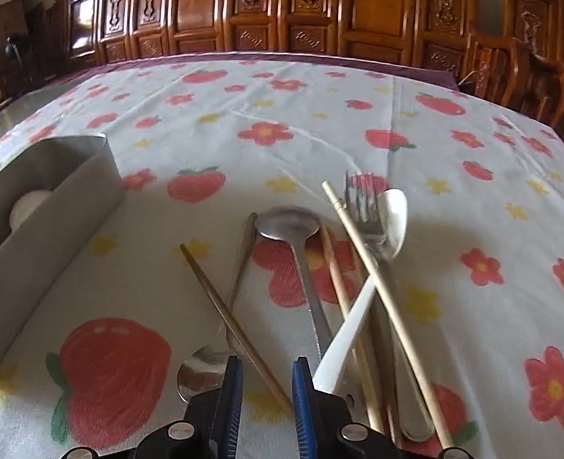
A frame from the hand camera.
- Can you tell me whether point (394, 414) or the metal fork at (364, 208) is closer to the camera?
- Point (394, 414)
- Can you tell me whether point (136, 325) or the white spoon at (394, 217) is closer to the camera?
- Point (136, 325)
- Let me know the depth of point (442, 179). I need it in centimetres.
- Roughly 28.2 centimetres
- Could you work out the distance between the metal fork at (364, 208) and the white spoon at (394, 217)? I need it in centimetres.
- Roughly 3.1 centimetres
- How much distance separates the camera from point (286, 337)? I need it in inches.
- Roughly 6.6 inches
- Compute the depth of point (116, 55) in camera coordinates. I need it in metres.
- Roughly 1.331 metres
